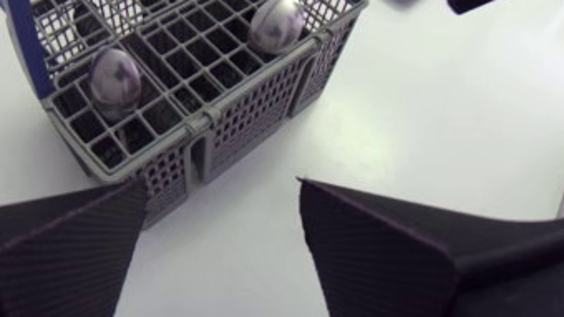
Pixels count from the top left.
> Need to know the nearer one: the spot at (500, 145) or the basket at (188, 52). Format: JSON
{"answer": "basket at (188, 52)"}
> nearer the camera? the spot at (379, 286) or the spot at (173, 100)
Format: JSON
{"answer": "spot at (379, 286)"}
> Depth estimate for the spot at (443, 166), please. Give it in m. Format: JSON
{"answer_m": 0.350}
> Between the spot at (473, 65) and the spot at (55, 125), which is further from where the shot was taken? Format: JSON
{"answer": "spot at (473, 65)"}
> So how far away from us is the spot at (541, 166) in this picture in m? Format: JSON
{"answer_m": 0.379}
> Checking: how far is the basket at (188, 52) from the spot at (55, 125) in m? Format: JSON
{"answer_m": 0.085}
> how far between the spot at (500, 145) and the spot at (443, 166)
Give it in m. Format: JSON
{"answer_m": 0.095}
